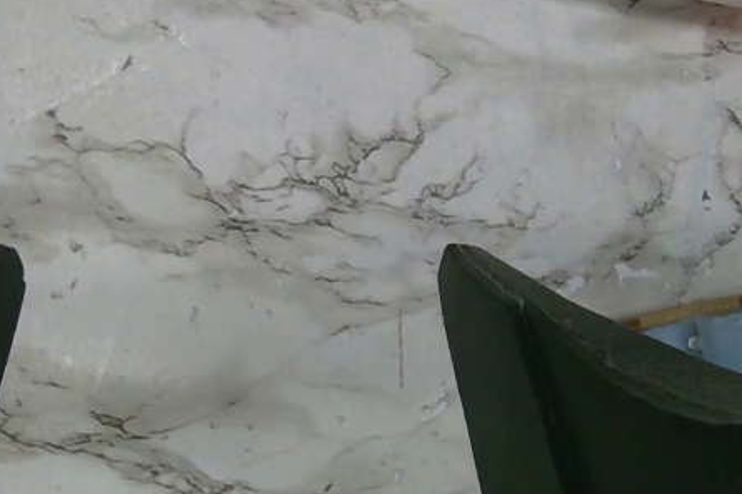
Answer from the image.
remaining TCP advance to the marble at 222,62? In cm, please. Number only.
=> 13.5
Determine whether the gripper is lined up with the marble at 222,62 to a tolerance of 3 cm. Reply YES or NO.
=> NO
